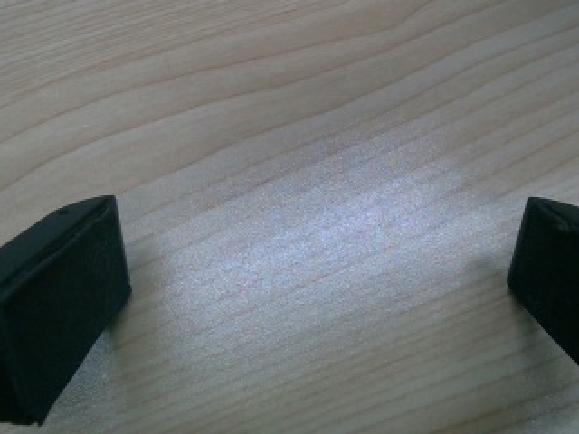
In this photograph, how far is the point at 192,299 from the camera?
9.6cm

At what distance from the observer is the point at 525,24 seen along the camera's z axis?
13.2cm

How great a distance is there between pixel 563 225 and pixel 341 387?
56 millimetres

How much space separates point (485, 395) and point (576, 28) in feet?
0.410

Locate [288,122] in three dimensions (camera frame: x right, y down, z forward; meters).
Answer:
(0.000, -0.028, 0.116)

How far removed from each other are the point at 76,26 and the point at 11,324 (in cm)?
11.3

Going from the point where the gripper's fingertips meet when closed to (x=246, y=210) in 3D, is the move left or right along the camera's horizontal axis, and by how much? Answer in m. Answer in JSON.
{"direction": "left", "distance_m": 0.022}

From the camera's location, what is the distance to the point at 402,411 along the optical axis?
0.285 feet

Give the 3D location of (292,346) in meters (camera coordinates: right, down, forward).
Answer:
(0.001, 0.030, 0.092)

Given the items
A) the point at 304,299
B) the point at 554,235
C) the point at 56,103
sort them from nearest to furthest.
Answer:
1. the point at 554,235
2. the point at 304,299
3. the point at 56,103

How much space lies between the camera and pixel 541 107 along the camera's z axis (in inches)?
4.67

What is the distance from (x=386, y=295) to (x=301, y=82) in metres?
0.069

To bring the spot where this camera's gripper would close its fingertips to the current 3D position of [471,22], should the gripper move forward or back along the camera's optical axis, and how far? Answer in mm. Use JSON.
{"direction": "forward", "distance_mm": 20}

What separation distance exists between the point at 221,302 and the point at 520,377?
7.2cm

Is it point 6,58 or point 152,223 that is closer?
point 152,223

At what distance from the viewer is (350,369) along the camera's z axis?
9.0 cm

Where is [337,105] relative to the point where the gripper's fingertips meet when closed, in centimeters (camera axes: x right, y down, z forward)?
(0.3, -3.6, 0.7)

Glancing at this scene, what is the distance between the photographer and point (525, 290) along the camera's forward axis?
88mm

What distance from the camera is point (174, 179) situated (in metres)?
0.108

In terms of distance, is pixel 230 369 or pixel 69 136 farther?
pixel 69 136

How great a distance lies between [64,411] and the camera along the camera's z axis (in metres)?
0.086

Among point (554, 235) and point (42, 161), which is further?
point (42, 161)

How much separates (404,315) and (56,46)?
5.24 inches

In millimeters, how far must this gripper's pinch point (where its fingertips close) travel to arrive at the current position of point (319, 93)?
41

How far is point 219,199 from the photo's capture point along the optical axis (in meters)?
0.106

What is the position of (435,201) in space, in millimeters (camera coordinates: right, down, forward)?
(40, -4, 106)

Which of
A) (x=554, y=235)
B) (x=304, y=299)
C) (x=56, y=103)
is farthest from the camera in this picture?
(x=56, y=103)
